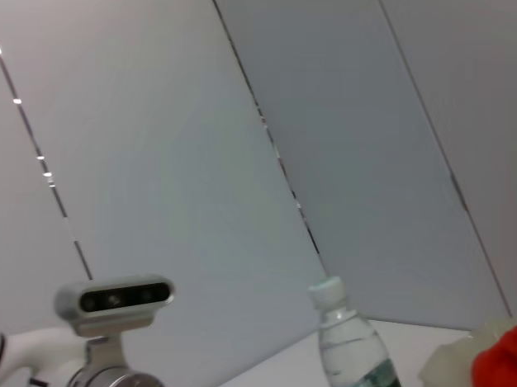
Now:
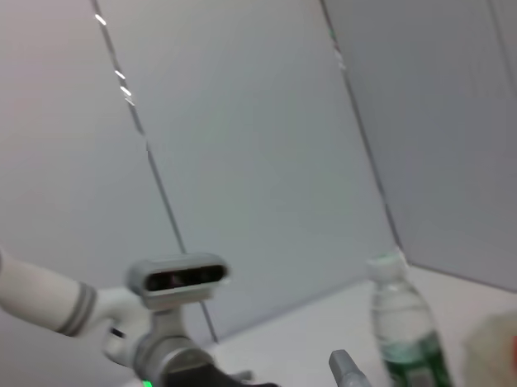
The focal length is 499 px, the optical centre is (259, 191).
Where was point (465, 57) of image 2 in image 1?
[381, 91]
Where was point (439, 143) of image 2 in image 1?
[366, 182]
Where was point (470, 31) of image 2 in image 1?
[383, 65]
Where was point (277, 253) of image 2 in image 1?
[211, 315]
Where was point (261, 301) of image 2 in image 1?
[196, 372]
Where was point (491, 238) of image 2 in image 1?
[428, 272]
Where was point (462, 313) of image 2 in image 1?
[410, 354]
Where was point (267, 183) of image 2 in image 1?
[195, 239]
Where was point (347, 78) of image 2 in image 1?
[269, 131]
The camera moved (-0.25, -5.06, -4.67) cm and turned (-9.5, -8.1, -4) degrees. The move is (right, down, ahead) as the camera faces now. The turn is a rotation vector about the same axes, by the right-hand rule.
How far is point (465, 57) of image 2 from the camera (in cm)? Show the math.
Same point in image 1: (381, 91)
Lens distortion: small
With the camera's turn undone = (381, 91) rotated by (9.5, 8.1, 4) degrees = (478, 6)
Parallax in y = 6 - 57 = -51 px
Pixels from centre = 6 - 191 = -185 px
Depth = (focal length · move down - pixels from centre · move ahead) / parallax = (499 · (-5.06) - (-185) · (-4.67)) / (-51) = (-2524.94 - 863.95) / (-51) = -3388.89 / (-51) = 66.4 cm
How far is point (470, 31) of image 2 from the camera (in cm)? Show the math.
Same point in image 1: (383, 65)
Lens distortion: small
With the camera's turn undone = (383, 65) rotated by (9.5, 8.1, 4) degrees = (484, -24)
Parallax in y = -24 - 31 = -55 px
Pixels from centre = -24 - 191 = -215 px
Depth = (focal length · move down - pixels from centre · move ahead) / parallax = (499 · (-5.06) - (-215) · (-4.67)) / (-55) = (-2524.94 - 1004.05) / (-55) = -3528.99 / (-55) = 64.2 cm
